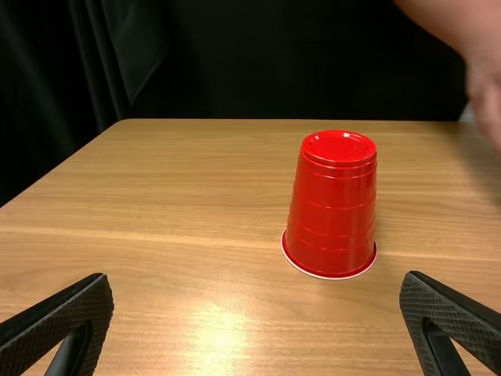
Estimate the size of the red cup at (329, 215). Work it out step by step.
Real span ≈ 13.3 cm
Edge pixels: (329, 131), (329, 278)
Span in pixels = 278 - 131 = 147 px
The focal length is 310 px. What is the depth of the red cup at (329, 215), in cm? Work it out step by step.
Depth = focal length · real span / span in pixels = 310 · 13.3 / 147 = 28.0 cm
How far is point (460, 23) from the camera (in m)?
0.358
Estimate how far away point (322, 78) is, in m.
0.605
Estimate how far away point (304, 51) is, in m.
0.584
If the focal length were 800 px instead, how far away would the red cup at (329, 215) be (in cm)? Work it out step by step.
Depth = focal length · real span / span in pixels = 800 · 13.3 / 147 = 72.4 cm
